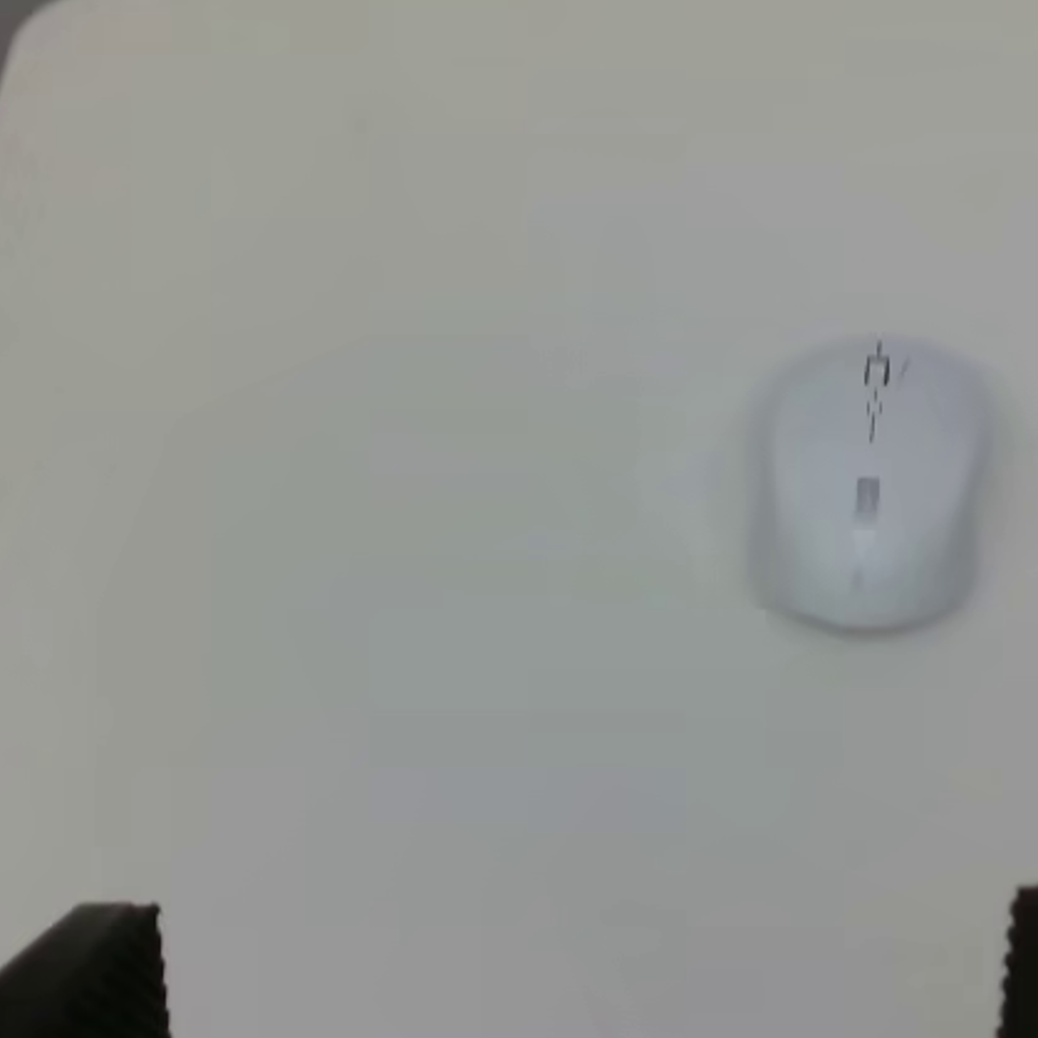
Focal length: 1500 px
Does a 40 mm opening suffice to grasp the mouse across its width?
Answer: no
